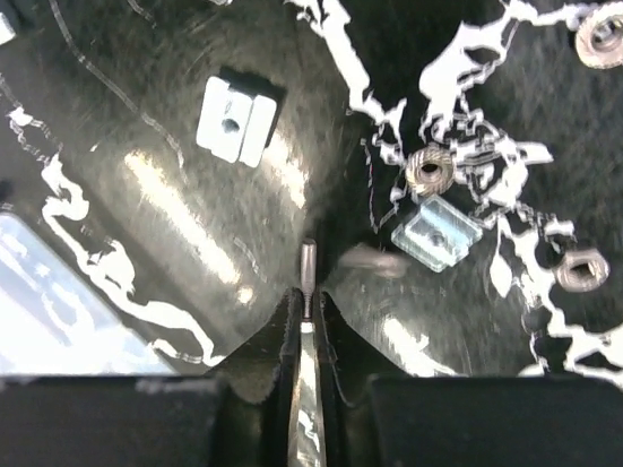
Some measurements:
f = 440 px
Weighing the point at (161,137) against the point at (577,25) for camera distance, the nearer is the point at (577,25).
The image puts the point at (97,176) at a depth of 147 millimetres.
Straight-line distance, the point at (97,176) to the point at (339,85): 86 millimetres.
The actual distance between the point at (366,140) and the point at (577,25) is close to 56 millimetres.
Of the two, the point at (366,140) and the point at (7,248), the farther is the point at (7,248).
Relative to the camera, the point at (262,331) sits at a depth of 103 millimetres.
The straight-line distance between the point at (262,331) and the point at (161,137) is 70 millimetres.
